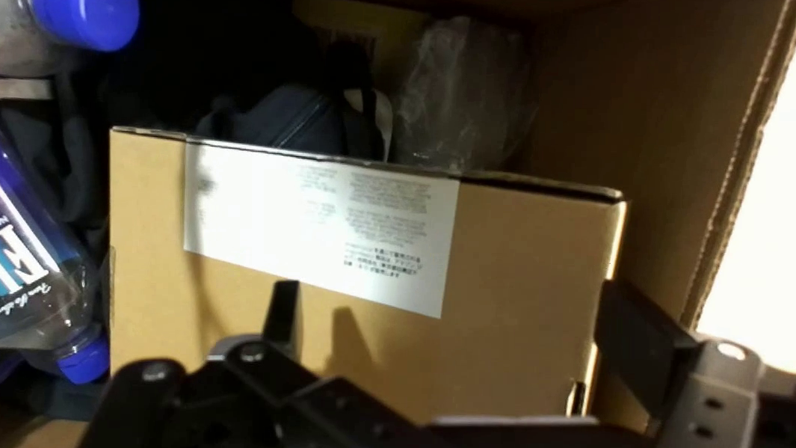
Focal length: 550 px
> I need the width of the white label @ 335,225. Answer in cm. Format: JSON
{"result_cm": 4.7}
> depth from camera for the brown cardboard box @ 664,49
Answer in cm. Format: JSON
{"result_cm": 18.4}
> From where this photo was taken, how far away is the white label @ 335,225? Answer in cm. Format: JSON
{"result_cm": 20.2}
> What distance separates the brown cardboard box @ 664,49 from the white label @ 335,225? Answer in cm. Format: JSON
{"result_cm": 12.6}
